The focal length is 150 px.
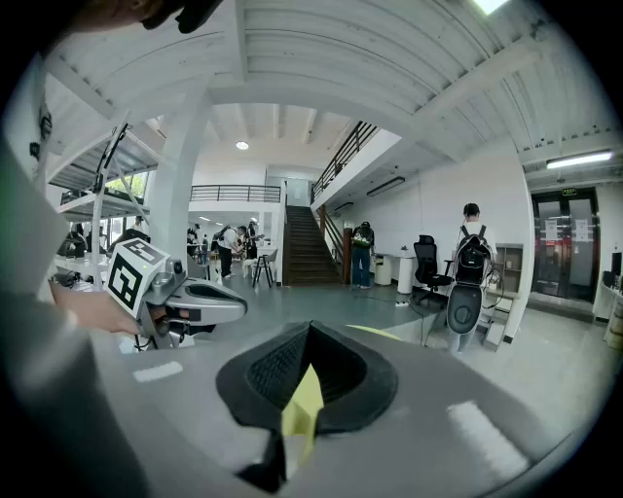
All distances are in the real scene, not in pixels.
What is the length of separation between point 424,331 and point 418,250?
4.378ft

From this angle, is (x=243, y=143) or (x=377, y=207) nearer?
(x=377, y=207)

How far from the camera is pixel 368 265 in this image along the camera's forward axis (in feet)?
9.690

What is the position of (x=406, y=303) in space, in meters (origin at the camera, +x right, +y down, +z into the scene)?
(1.478, 0.868, 2.002)

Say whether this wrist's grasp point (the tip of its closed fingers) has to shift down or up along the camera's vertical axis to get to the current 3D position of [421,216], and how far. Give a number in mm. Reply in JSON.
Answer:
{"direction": "up", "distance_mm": 717}

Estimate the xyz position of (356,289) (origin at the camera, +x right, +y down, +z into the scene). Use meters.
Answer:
(0.909, 0.831, 2.877)

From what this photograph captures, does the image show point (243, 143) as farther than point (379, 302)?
Yes

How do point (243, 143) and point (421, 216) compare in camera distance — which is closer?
point (421, 216)

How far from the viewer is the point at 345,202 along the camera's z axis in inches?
203.37

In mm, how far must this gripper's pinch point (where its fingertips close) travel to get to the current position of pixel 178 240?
1332

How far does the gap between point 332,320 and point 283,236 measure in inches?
72.85

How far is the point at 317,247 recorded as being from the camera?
13.932ft

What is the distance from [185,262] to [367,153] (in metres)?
3.026

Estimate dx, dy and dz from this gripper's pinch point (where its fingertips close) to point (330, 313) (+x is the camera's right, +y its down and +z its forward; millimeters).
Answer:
(246, 800, 1721)

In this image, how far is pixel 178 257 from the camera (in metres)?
0.923

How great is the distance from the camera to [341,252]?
367.8cm

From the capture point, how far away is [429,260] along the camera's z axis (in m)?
2.127

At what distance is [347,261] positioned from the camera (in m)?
3.210

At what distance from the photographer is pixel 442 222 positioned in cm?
211.2

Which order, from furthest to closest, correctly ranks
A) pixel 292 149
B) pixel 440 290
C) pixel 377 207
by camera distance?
pixel 292 149
pixel 377 207
pixel 440 290

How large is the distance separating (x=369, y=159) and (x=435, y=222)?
169.1 cm

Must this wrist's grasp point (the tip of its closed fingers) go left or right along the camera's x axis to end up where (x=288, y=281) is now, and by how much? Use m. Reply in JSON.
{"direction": "left", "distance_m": 0.481}

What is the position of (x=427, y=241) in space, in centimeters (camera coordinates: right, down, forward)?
(208.4, -12.9, 225.4)

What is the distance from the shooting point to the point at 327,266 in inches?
144.43

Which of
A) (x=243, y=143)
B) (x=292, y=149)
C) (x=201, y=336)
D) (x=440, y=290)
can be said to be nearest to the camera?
(x=201, y=336)

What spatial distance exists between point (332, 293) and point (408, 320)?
1357mm

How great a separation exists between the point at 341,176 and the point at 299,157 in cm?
418.5
